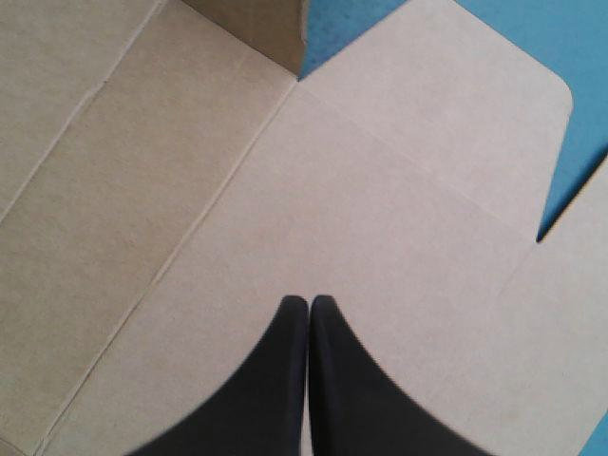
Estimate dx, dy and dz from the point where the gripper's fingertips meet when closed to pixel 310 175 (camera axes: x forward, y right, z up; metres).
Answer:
(0.170, 0.003, 0.051)

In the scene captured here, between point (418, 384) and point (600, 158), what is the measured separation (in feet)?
0.603

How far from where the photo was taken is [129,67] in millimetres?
287

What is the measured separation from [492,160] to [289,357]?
0.817 ft

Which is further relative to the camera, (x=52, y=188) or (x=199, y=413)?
(x=52, y=188)

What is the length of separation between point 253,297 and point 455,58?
7.72 inches

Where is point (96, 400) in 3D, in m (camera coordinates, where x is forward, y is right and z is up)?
(0.285, -0.124, -0.117)

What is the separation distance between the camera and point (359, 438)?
0.206ft

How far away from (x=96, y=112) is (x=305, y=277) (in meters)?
0.162

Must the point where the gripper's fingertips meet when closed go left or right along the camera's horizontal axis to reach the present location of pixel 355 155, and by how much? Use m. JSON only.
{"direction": "right", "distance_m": 0.032}

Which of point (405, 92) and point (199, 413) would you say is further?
point (405, 92)

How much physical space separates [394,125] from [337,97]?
0.131 feet

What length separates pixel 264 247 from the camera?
29.1 cm

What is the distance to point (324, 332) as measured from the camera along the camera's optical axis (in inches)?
3.84

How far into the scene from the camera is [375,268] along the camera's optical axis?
29.4 cm

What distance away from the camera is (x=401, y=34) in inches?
11.64

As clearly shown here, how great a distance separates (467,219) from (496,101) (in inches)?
3.03

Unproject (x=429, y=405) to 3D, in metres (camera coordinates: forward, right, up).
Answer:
(0.295, 0.079, -0.124)

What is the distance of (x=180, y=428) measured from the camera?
65mm

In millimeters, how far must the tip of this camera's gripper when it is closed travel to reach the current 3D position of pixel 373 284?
178

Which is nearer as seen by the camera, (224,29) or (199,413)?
(199,413)

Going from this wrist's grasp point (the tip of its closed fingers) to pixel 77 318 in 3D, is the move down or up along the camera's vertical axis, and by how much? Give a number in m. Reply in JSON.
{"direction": "down", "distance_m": 0.036}

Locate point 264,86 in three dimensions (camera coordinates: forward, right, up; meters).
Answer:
(0.291, -0.024, 0.074)

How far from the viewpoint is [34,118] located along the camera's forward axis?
28.4cm

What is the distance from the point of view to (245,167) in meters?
0.290
